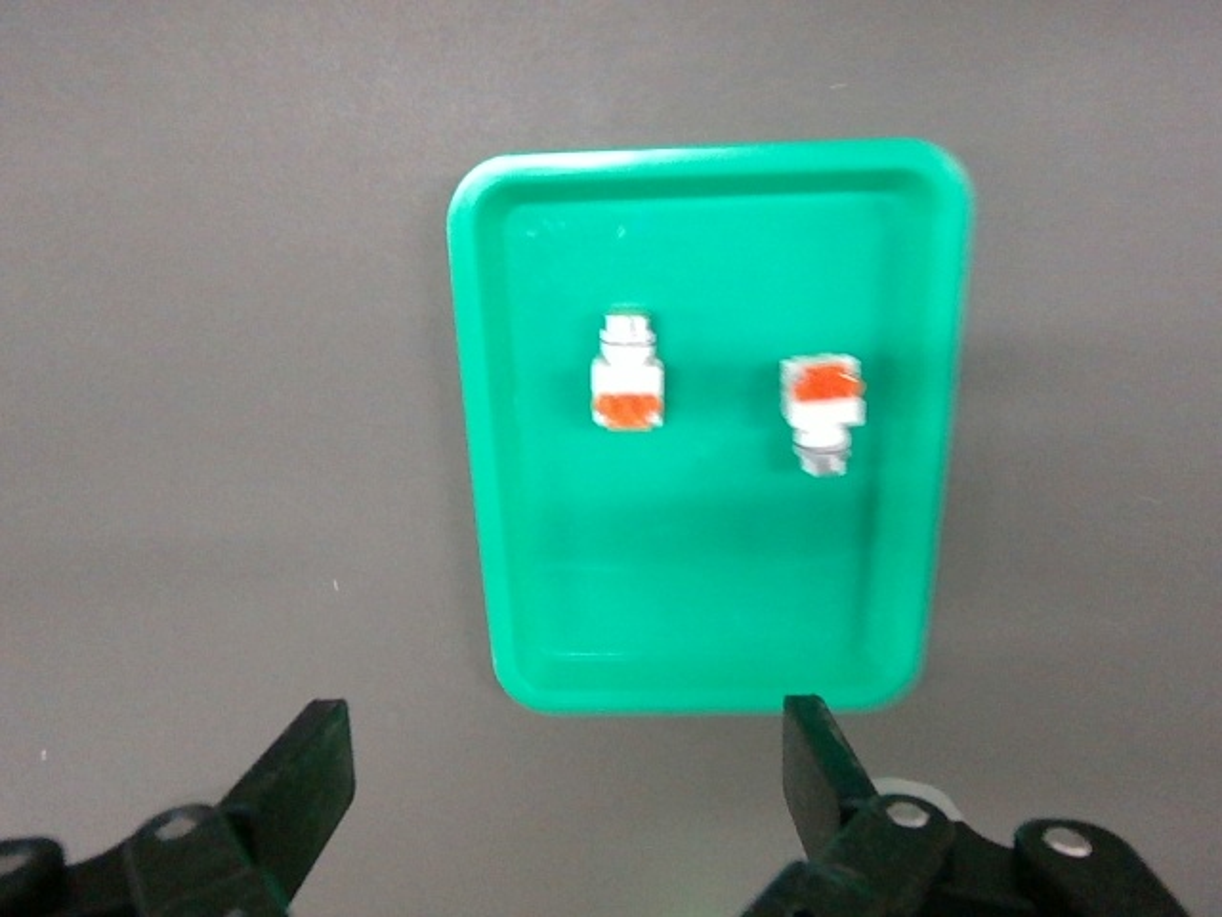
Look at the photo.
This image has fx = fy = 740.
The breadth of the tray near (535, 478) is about 26.9 cm.
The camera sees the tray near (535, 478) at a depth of 45.2 cm.
